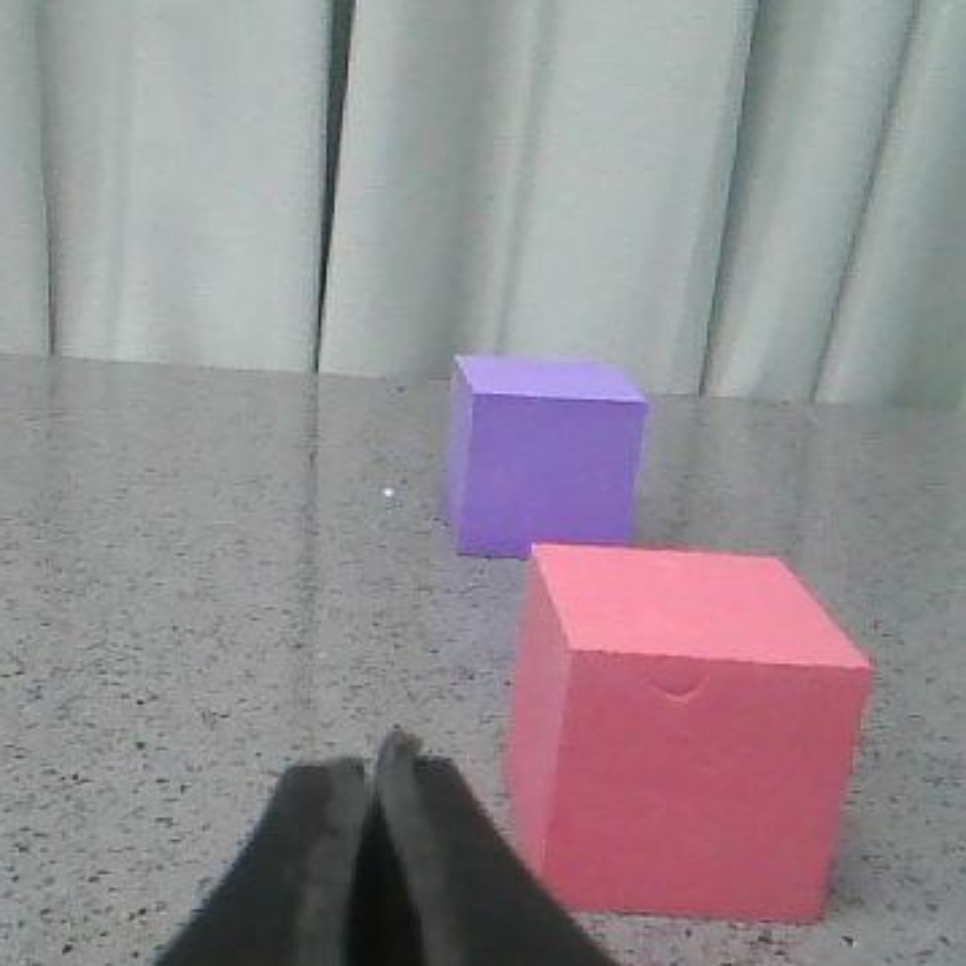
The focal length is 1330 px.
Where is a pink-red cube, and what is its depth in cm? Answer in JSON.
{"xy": [692, 694], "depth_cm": 26.5}
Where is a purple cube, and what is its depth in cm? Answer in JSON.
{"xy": [546, 433], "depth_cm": 46.0}
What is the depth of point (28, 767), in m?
0.318
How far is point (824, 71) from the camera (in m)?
0.652
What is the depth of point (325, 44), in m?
0.646
